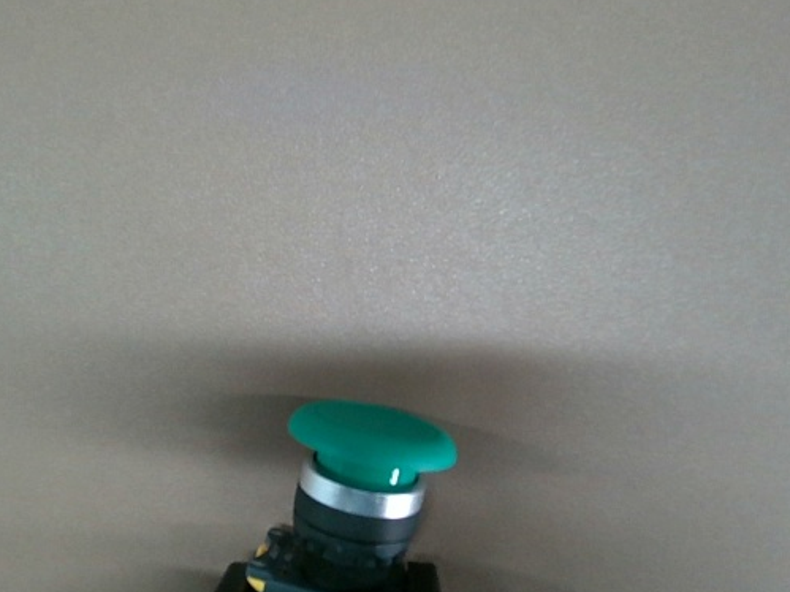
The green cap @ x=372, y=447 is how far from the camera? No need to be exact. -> 13 cm
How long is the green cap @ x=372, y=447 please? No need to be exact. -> 4 cm
